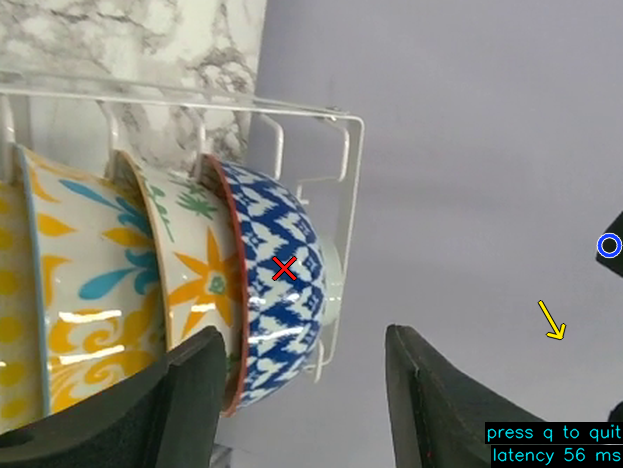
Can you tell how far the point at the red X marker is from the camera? 8.2 inches
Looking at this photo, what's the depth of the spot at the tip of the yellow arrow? 22.7 inches
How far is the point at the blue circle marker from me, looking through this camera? 11.6 inches
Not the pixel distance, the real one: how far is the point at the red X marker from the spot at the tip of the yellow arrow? 18.7 inches
